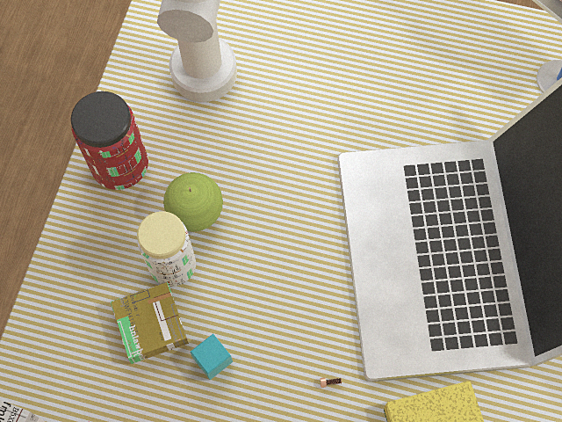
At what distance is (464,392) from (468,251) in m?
0.197

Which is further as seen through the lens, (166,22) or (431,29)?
(431,29)

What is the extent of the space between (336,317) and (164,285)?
0.754 ft

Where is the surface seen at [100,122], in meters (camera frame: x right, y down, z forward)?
(-0.228, -0.111, 1.173)

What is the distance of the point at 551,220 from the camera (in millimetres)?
1161

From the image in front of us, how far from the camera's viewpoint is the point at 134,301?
1207 mm

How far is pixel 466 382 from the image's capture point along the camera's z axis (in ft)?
3.779

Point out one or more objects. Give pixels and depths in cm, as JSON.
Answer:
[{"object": "laptop", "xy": [459, 249], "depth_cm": 124.3}]

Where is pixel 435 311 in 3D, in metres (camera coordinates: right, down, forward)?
(0.201, 0.131, 1.210)

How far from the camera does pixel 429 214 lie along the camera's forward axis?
1263 millimetres

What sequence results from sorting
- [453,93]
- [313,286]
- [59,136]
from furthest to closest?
[59,136], [453,93], [313,286]

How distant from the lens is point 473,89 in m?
1.349

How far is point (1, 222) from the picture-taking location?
2.151m

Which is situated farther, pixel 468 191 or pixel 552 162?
pixel 468 191

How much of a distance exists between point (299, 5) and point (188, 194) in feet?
1.244

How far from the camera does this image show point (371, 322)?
1207mm

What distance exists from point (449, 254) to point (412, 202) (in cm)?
8.8

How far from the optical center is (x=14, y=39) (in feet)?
7.675
